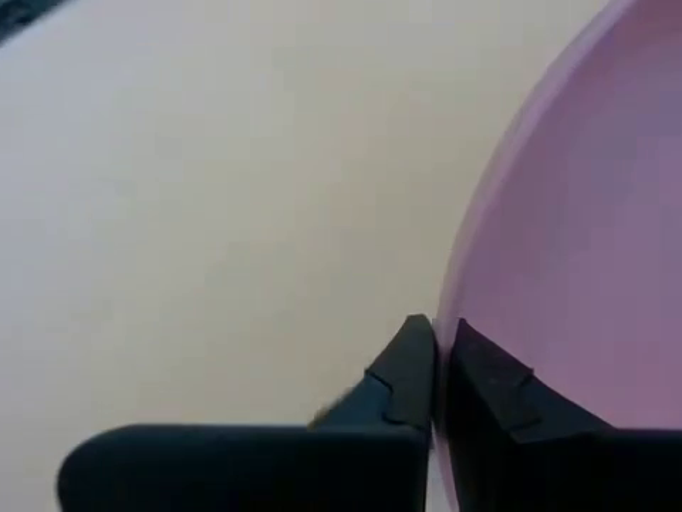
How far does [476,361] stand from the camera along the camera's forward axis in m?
0.078

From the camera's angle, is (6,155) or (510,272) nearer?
(510,272)

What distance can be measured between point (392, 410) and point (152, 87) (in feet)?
2.101

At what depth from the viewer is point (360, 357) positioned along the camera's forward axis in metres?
0.401

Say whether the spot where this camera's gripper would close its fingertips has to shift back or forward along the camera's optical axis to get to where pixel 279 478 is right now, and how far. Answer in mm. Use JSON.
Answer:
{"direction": "back", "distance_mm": 71}

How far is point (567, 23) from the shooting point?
0.474 m

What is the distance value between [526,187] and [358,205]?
0.354 metres

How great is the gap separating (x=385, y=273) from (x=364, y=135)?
15.9 centimetres

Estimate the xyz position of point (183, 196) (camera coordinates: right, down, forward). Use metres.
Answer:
(-0.170, -0.064, 0.524)

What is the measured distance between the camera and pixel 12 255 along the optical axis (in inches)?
22.14

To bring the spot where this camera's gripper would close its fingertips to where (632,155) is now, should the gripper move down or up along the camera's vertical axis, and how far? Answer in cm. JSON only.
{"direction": "up", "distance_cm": 4.6}

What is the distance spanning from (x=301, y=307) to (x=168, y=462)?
398 mm

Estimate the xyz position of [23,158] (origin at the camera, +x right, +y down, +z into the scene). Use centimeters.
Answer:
(-39.6, -12.2, 62.1)

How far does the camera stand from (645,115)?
10.8cm

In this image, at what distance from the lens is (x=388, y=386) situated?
70 mm

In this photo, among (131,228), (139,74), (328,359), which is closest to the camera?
(328,359)

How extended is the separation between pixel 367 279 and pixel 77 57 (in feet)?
1.789

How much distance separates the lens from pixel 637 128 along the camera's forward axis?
0.109 m

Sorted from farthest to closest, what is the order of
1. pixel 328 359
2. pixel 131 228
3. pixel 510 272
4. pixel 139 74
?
pixel 139 74, pixel 131 228, pixel 328 359, pixel 510 272

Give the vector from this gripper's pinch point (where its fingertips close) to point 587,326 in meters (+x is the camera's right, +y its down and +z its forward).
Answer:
(0.046, -0.001, 0.013)

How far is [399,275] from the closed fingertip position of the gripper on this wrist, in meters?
0.312

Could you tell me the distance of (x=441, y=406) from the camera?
0.293 feet

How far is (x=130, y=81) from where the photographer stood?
0.624 meters

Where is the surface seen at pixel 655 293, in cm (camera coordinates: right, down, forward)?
(9.1, 1.1, 12.3)

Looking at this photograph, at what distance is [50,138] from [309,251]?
0.401 metres

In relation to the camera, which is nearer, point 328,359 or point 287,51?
point 328,359

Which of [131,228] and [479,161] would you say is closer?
[479,161]
